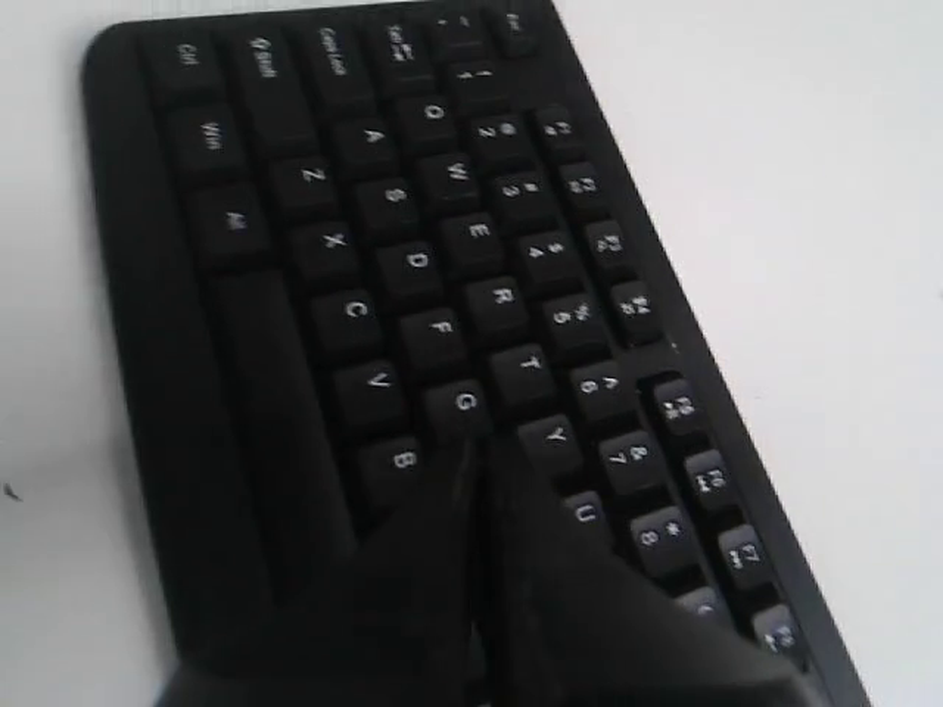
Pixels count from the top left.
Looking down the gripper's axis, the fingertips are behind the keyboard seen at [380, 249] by 7.9cm.
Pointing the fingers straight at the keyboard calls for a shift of 2.3cm to the left and 2.7cm up.
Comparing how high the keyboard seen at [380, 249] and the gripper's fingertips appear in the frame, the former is higher.
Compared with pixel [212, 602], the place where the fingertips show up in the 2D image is higher.
